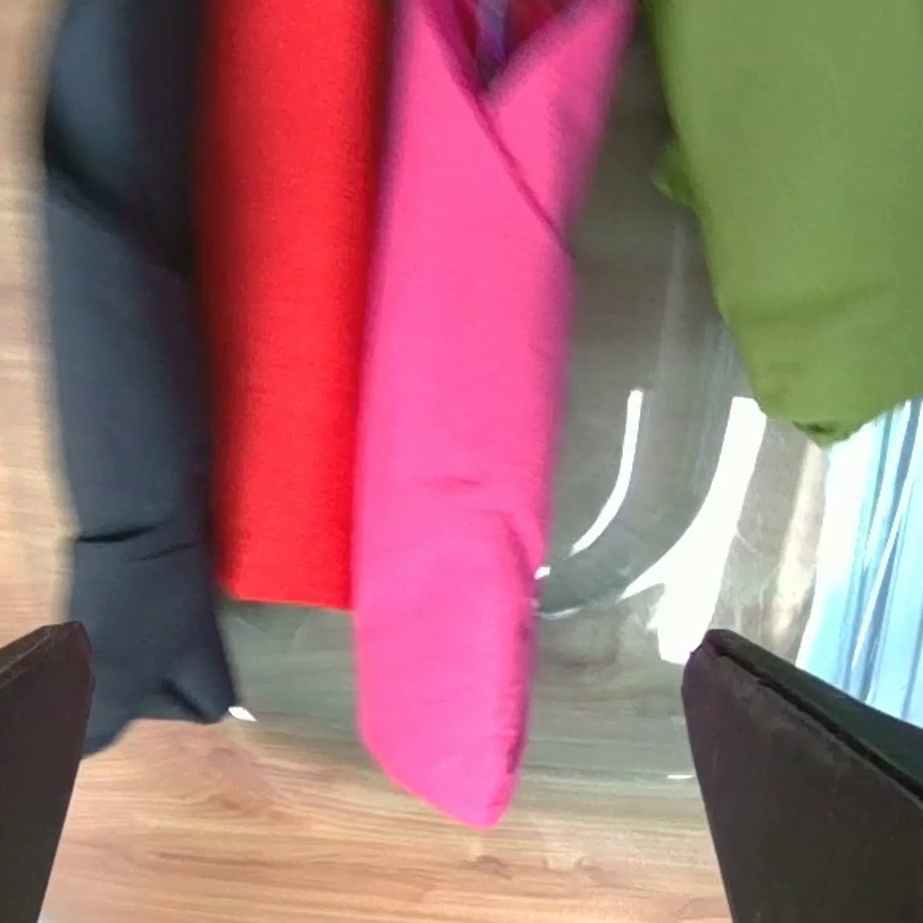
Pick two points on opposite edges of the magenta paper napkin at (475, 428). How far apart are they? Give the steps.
Physical size ≈ 16.1 cm
Endpoints: (441, 810), (509, 56)
Size in pixels = √((509 − 441)² + (810 − 56)²) = 757 px
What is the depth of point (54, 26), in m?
0.18
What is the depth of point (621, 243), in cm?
21.6
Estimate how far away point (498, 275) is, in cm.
18.7
